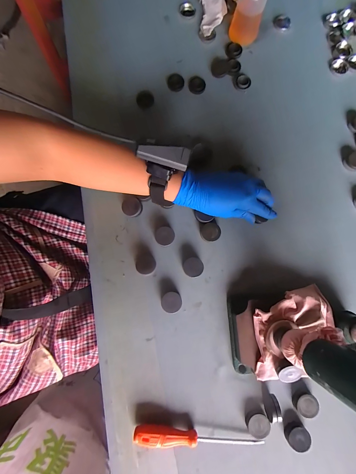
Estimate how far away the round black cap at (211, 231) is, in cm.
36.0
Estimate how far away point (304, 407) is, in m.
0.312
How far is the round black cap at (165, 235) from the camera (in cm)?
35.7
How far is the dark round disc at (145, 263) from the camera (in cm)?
34.7
